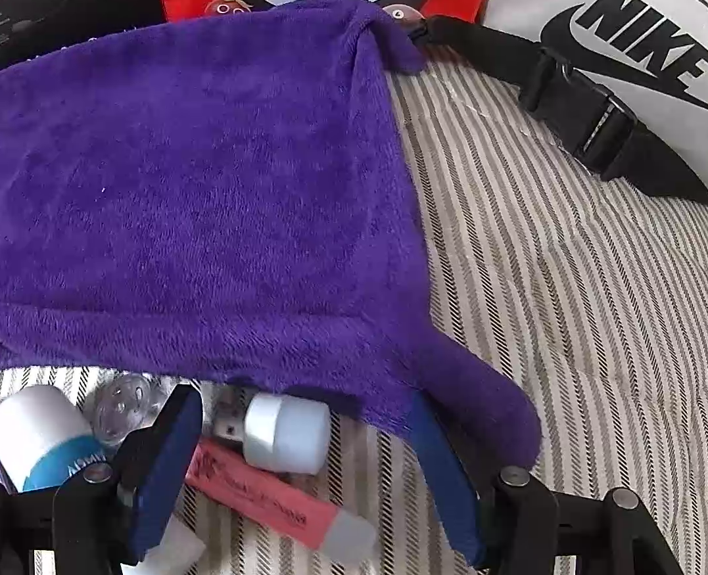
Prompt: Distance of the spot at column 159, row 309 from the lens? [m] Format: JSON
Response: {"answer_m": 0.139}

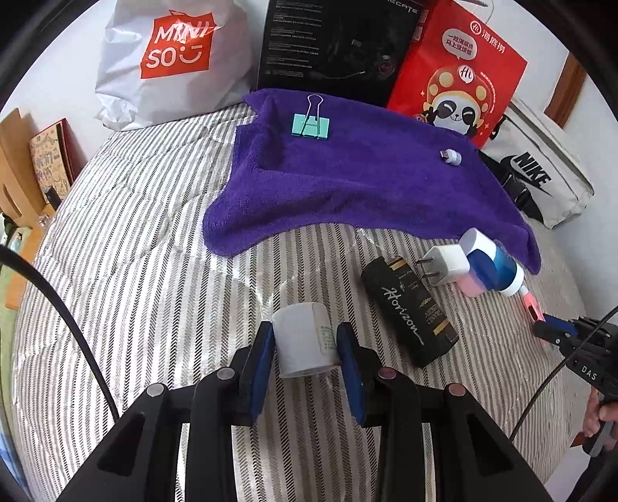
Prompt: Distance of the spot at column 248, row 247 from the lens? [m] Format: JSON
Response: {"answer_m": 0.160}

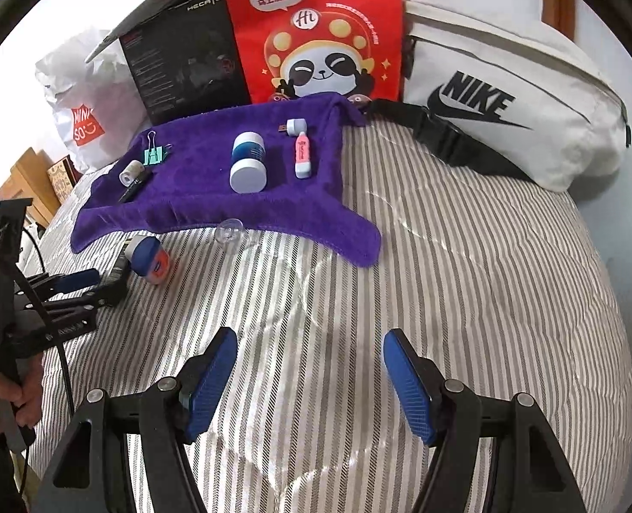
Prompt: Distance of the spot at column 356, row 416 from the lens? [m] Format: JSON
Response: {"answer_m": 0.137}

